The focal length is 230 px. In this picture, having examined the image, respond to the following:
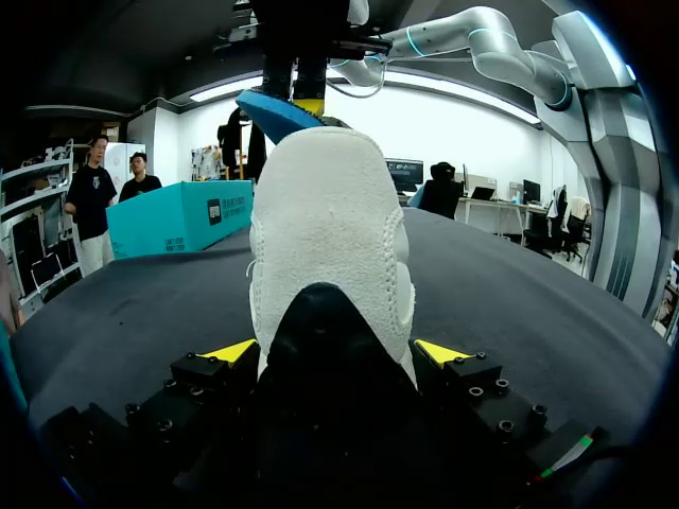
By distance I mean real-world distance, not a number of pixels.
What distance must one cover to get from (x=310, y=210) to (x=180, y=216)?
381 mm

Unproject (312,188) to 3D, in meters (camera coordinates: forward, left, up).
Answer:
(0.076, 0.009, 0.025)

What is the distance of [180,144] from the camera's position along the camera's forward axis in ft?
8.878

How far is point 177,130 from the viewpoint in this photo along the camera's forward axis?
2616 mm

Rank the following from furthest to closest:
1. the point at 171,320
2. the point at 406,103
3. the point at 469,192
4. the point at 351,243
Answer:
the point at 469,192 → the point at 406,103 → the point at 171,320 → the point at 351,243

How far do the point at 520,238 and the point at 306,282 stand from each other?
4.746 metres

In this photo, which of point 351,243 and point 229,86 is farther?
point 229,86

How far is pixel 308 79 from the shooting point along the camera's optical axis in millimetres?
122

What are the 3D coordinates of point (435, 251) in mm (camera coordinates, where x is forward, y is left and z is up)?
(332, -155, 13)

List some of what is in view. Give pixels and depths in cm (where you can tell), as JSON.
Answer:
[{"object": "black insole", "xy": [278, 115]}, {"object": "shoe", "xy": [328, 234], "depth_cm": 7.5}]

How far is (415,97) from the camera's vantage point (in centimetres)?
259.2

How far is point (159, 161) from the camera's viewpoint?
2384mm

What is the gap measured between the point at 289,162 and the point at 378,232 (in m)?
0.042

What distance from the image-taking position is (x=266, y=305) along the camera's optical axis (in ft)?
0.247

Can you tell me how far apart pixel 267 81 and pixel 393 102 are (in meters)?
3.447

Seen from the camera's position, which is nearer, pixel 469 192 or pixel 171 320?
pixel 171 320

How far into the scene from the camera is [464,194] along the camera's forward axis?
112.02 inches

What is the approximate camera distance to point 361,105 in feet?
8.730
